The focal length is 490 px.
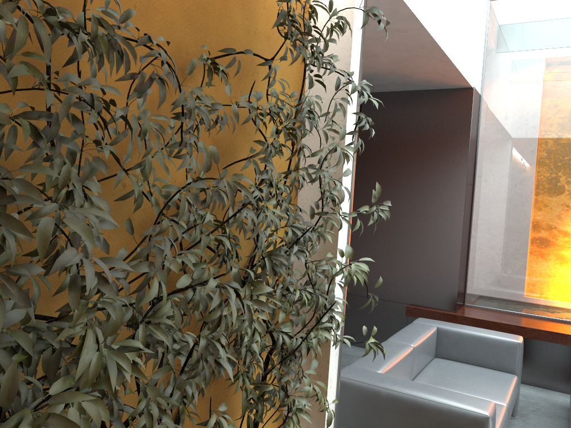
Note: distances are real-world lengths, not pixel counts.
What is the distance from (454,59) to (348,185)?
2.51 m

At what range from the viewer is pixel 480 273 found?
5.62m

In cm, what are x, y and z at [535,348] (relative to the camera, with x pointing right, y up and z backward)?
(248, -133, -492)

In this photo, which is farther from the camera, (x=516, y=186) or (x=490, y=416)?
(x=516, y=186)

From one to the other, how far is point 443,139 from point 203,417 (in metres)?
4.22

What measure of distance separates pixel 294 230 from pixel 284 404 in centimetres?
71

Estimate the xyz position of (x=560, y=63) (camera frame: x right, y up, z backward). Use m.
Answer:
(2.91, 1.59, -5.22)

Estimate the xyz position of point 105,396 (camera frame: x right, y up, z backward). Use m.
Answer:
(-0.47, -0.47, -1.28)

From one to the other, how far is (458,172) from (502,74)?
49.7 inches

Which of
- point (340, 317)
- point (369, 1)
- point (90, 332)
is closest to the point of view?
point (90, 332)

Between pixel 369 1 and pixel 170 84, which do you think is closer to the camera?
pixel 170 84

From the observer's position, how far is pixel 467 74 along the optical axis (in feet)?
16.2

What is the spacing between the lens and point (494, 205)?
18.2 feet

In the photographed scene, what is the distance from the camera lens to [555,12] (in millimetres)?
5245

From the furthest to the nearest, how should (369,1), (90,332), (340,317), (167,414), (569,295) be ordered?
1. (569,295)
2. (369,1)
3. (340,317)
4. (167,414)
5. (90,332)

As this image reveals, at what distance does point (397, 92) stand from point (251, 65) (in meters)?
3.79

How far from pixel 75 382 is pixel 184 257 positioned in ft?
1.54

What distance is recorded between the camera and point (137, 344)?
102cm

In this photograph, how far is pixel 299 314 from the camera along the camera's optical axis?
2447 mm

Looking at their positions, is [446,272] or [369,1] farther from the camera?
[446,272]

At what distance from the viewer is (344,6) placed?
2.49 meters

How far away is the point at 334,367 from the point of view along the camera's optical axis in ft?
8.51

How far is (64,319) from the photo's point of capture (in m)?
1.13
